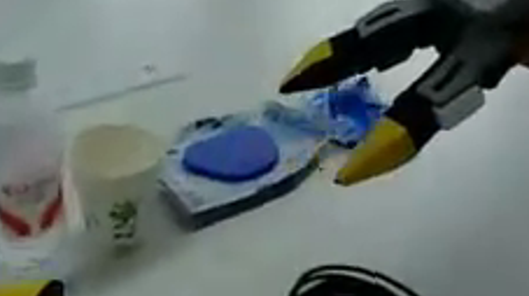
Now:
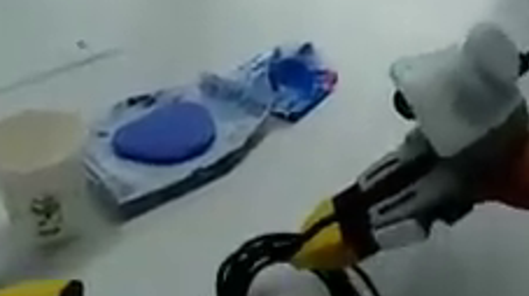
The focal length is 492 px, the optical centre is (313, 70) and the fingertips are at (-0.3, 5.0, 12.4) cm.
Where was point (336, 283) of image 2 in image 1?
out of view
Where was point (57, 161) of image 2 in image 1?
[139, 170]
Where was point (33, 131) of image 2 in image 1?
[115, 142]
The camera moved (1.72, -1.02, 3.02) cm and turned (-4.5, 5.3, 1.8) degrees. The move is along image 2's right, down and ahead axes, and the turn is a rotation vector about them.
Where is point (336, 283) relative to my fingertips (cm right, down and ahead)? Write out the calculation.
Same point in image 1: out of view, so can't triangulate
Depth: about 34.0 cm
Right of the camera: about 1.7 cm
Down from the camera: about 15.8 cm
From the fingertips = (right, down, depth) - fingertips = (1.7, 15.8, 34.0) - (-0.3, 5.0, 12.4) = (2.0, 10.8, 21.6) cm
Would the fingertips close on that exact spot? no
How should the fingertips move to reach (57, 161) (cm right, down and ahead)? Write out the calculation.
Same point in image 1: (139, 170)
Lens distortion: too large to triangulate
Depth: about 27.9 cm
Right of the camera: about -16.3 cm
Down from the camera: about 5.8 cm
From the fingertips = (right, down, depth) - fingertips = (-16.3, 5.8, 27.9) - (-0.3, 5.0, 12.4) = (-16.0, 0.8, 15.5) cm
Would the fingertips close on that exact spot? no
